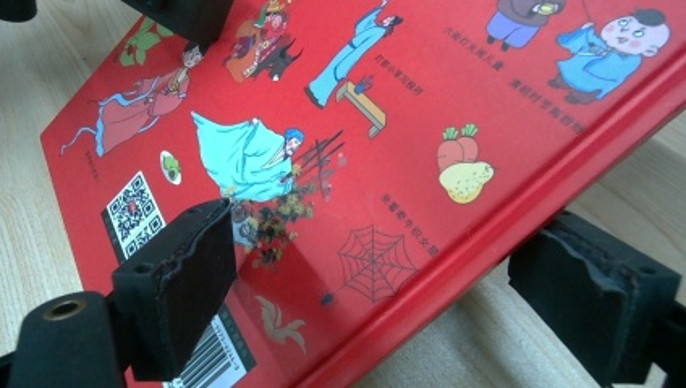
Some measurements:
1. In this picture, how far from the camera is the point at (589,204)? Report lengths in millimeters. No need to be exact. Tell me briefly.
I'd say 135 mm.
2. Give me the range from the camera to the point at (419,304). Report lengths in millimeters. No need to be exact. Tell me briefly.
The camera is 71 mm from the point at (419,304).
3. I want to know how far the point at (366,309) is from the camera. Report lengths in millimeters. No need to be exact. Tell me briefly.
The point at (366,309) sits about 75 mm away.
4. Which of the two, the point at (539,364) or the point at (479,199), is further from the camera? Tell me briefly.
It's the point at (539,364).
